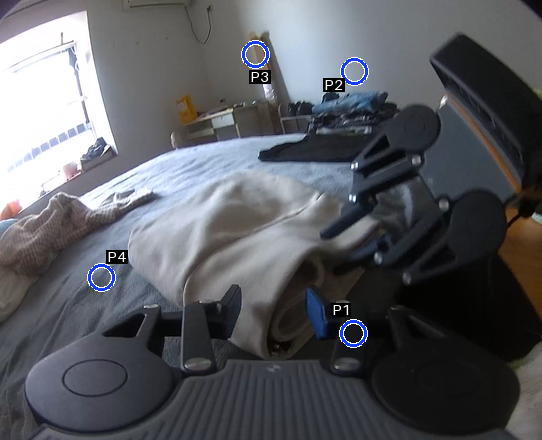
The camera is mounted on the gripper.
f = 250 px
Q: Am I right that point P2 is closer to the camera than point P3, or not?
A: yes
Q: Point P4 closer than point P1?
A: no
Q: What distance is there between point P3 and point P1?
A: Roughly 239 centimeters in a straight line.
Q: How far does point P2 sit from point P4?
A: Just about 190 centimeters.
